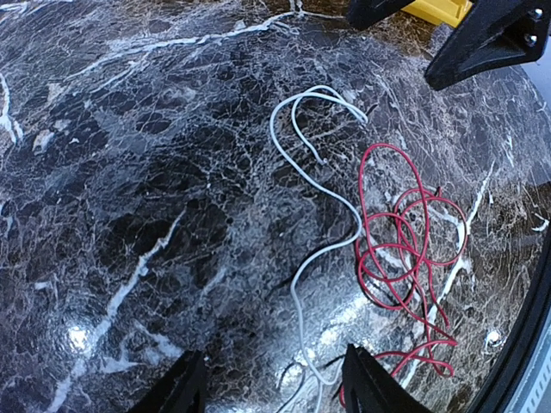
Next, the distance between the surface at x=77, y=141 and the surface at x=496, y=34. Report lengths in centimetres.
21.4

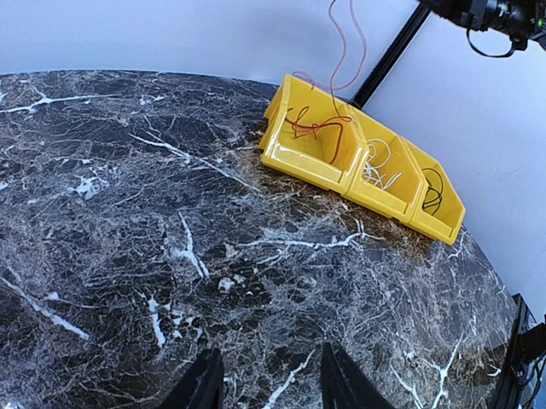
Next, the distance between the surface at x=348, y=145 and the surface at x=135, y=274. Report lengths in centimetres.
30.8

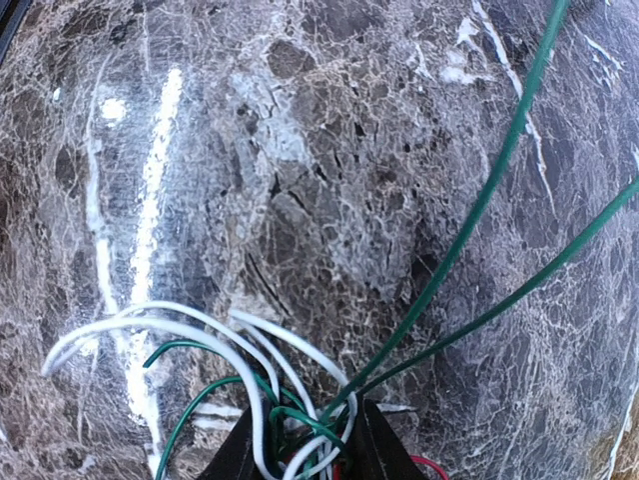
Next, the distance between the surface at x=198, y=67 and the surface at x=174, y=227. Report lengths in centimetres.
5.6

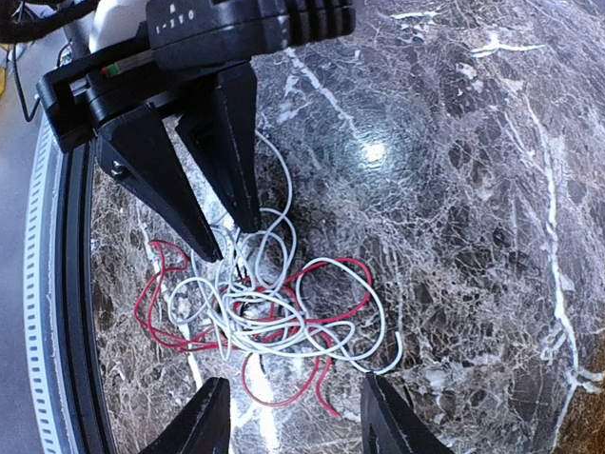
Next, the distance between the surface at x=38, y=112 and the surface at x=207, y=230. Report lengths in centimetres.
41.9

